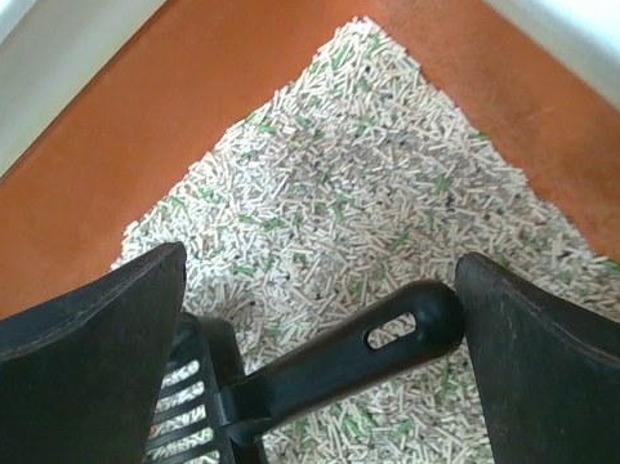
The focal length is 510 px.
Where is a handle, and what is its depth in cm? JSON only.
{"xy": [335, 365], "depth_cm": 15.5}
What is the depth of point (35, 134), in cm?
18.8
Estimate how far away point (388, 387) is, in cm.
22.6
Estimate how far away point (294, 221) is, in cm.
25.0
